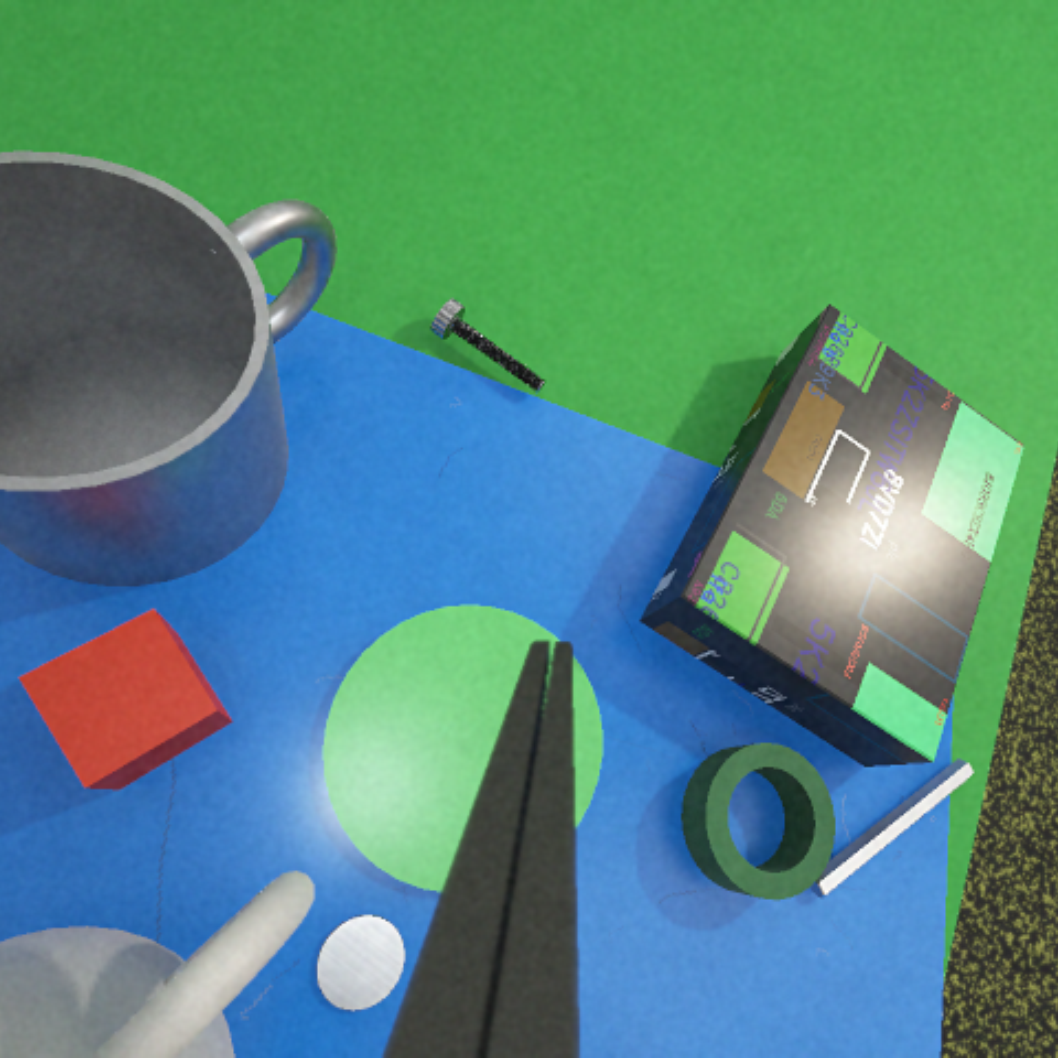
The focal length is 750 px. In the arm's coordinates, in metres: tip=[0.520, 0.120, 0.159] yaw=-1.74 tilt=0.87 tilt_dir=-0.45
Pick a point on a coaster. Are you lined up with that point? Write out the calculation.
Coaster: pixel (435, 735)
Spot straight below the gripper: (463, 713)
Offset right in the picture ≈ -0.008 m
Offset up in the picture ≈ -0.007 m
Picture right, in the arm's axes = (cos(yaw), sin(yaw)) = (cos(-1.74), sin(-1.74)) = (-0.168, -0.986)
Picture up, in the arm's axes = (-sin(yaw), cos(yaw)) = (0.986, -0.168)
Move = offset right · picture right + offset up · picture up = -0.008 · (-0.168, -0.986) + (-0.007) · (0.986, -0.168) = (-0.006, 0.009) m
Goal = tip + move = (0.520, 0.120) + (-0.006, 0.009) = (0.514, 0.129) m
Length of the move = √((-0.006)² + 0.009²) = 0.011 m
Lined up (within 0.02 m)? 0.011 < 0.02, so yes
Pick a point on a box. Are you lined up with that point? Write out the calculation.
Box: pixel (845, 545)
Spot straight below the gripper: (463, 713)
Offset right in the picture ≈ 0.123 m
Offset up in the picture ≈ 0.064 m
Picture right, in the arm's axes = (cos(yaw), sin(yaw)) = (cos(-1.74), sin(-1.74)) = (-0.168, -0.986)
Picture up, in the arm's axes = (-sin(yaw), cos(yaw)) = (0.986, -0.168)
Move = offset right · picture right + offset up · picture up = 0.123 · (-0.168, -0.986) + 0.064 · (0.986, -0.168) = (0.042, -0.132) m
Goal = tip + move = (0.520, 0.120) + (0.042, -0.132) = (0.562, -0.012) m
Length of the move = √(0.042² + (-0.132)²) = 0.139 m
Lined up (within 0.02 m)? 0.139 ≥ 0.02, so no
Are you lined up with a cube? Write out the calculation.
Cube: pixel (126, 702)
Spot straight below the gripper: (463, 713)
Offset right in the picture ≈ -0.085 m
Offset up in the picture ≈ -0.006 m
Picture right, in the arm's axes = (cos(yaw), sin(yaw)) = (cos(-1.74), sin(-1.74)) = (-0.168, -0.986)
Picture up, in the arm's axes = (-sin(yaw), cos(yaw)) = (0.986, -0.168)
Move = offset right · picture right + offset up · picture up = -0.085 · (-0.168, -0.986) + (-0.006) · (0.986, -0.168) = (0.008, 0.085) m
Goal = tip + move = (0.520, 0.120) + (0.008, 0.085) = (0.528, 0.205) m
Length of the move = √(0.008² + 0.085²) = 0.085 m
Lined up (within 0.02 m)? 0.085 ≥ 0.02, so no
